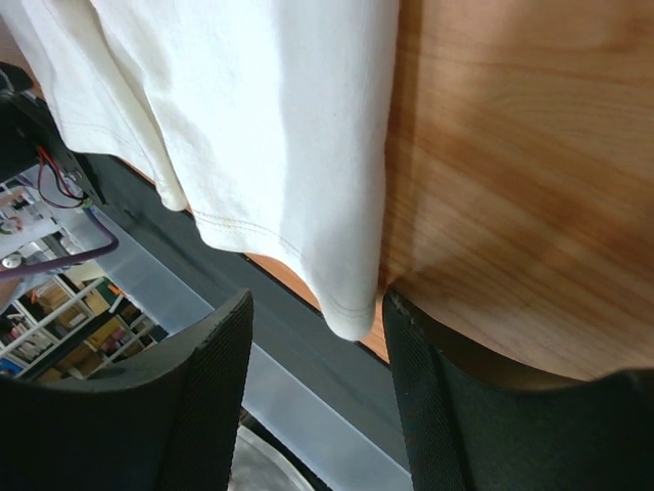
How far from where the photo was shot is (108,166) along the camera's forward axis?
0.286 metres

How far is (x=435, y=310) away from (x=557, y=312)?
0.137 feet

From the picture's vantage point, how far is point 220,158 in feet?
0.497

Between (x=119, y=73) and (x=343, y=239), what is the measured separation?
0.123 meters

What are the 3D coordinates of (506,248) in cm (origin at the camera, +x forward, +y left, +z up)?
(9.8, -4.6, -0.1)

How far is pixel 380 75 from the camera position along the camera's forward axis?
83mm

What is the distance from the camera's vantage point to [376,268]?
0.130m

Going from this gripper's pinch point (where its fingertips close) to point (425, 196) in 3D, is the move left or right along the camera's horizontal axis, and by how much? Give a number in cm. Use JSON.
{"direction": "right", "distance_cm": 2.9}

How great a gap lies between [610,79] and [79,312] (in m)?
4.397

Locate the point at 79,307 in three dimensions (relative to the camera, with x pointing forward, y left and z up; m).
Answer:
(3.709, 2.302, -0.601)

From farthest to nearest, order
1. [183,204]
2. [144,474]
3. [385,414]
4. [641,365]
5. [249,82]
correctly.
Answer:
[385,414] → [183,204] → [249,82] → [641,365] → [144,474]

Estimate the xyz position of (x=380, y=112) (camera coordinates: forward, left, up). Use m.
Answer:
(0.089, -0.013, 0.030)

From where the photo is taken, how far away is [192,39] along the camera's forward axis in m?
0.119

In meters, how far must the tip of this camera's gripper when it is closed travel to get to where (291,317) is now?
0.090

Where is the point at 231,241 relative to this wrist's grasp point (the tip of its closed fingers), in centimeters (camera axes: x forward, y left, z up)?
(3.1, 4.0, 2.1)

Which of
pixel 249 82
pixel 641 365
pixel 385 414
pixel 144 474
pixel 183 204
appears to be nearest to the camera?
pixel 144 474

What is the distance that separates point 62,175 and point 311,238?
13.38 inches

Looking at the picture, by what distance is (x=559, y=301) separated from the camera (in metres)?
0.098

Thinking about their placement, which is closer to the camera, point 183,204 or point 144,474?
point 144,474

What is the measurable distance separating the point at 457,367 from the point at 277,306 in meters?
0.171

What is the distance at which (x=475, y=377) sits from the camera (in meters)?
0.068

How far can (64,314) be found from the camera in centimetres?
365.1

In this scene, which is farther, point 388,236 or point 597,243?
point 388,236

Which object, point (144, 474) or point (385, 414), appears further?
point (385, 414)

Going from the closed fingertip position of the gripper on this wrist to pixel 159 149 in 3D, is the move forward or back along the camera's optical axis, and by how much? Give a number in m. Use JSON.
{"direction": "forward", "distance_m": 0.034}

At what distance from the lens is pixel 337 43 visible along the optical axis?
8.2 centimetres

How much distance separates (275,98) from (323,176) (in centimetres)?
2.6
